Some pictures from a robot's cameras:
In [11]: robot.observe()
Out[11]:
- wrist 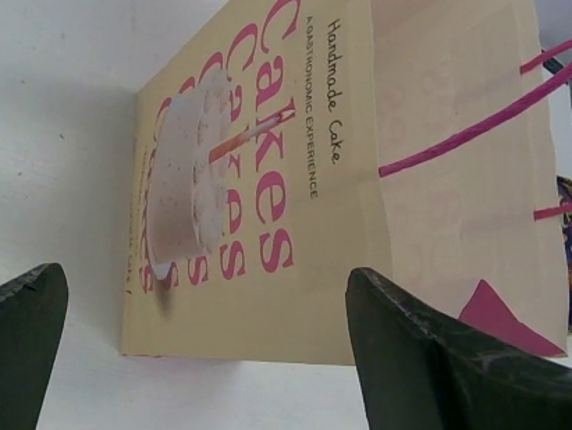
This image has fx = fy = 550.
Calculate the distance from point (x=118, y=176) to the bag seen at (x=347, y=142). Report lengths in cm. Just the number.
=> 25.3
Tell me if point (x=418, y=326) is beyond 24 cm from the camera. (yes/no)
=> No
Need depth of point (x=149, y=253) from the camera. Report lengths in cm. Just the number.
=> 34.3
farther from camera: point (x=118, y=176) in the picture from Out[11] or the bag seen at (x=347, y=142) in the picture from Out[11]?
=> point (x=118, y=176) in the picture from Out[11]
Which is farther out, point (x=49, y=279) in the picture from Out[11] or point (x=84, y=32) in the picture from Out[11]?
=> point (x=84, y=32) in the picture from Out[11]
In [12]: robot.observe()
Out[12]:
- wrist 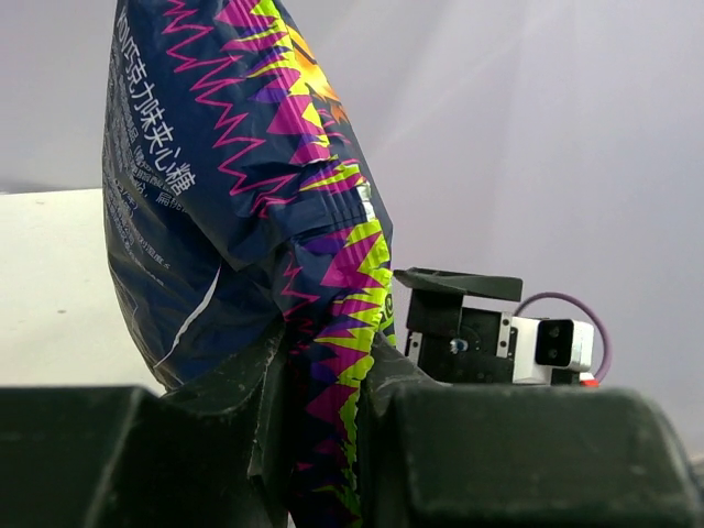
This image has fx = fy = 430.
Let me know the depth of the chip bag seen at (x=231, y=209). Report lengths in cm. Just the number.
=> 10.7
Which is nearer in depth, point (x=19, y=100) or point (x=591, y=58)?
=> point (x=19, y=100)
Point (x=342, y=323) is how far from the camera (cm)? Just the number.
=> 9.4
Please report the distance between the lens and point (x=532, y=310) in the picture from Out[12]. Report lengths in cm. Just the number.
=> 76.8
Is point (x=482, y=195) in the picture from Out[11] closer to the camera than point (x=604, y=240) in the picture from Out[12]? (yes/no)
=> Yes
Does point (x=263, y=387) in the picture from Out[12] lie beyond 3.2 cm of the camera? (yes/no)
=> Yes
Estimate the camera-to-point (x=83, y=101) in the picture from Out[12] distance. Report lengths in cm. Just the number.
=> 63.3
